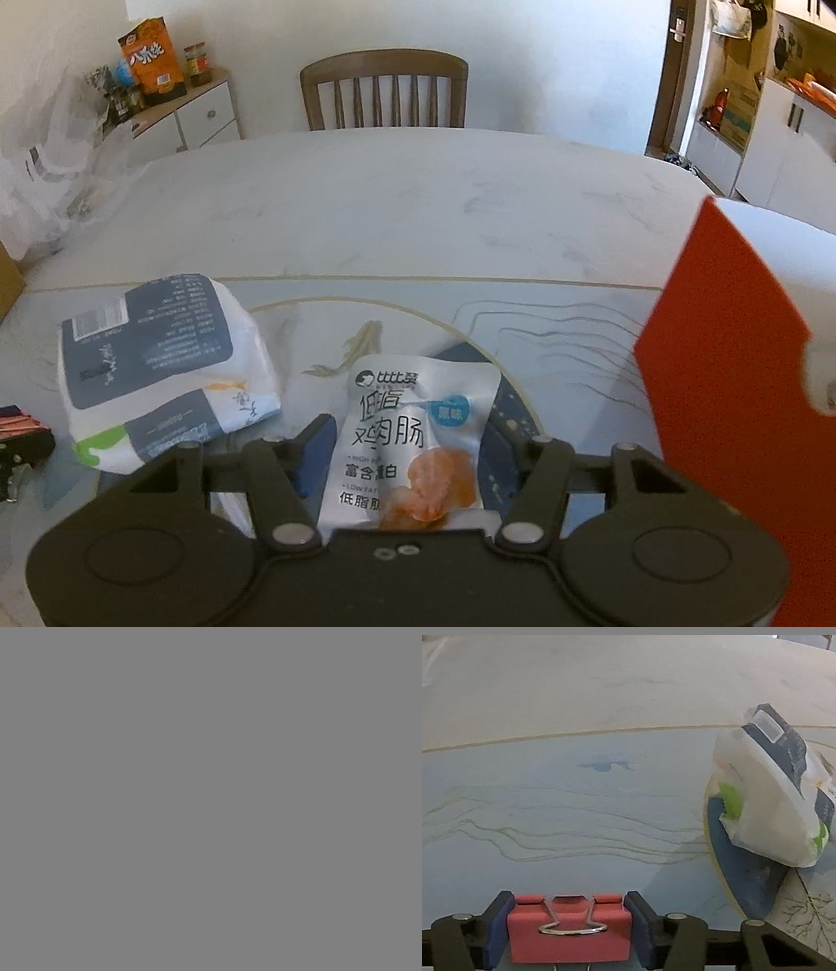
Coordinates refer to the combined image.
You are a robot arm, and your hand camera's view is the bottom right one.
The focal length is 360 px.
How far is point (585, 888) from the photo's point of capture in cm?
17.9

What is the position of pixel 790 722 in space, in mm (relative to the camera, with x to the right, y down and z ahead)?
(168, -82, 335)

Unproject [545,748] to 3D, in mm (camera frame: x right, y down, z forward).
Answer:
(-61, -41, 260)

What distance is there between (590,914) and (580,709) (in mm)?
216

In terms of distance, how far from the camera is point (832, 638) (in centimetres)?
215.9

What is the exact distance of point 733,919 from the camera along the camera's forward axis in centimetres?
17.4

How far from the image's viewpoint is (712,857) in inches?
7.96

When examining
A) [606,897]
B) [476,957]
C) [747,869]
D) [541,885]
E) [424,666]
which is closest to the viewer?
[476,957]

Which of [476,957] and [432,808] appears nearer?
[476,957]

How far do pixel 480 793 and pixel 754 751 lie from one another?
0.552 feet

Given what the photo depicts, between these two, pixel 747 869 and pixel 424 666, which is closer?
pixel 747 869

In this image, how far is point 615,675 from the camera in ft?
1.191

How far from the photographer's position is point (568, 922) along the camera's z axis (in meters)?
0.127

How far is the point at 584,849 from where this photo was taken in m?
0.197

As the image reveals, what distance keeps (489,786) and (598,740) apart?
93 mm

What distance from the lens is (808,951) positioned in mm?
79

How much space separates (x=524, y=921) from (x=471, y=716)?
8.92 inches
